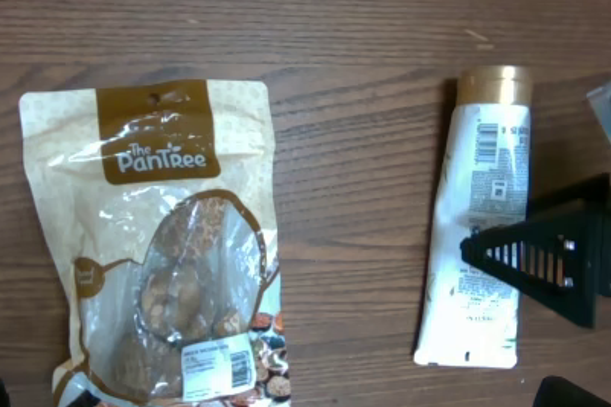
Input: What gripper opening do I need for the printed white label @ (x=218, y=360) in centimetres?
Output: 4.6 cm
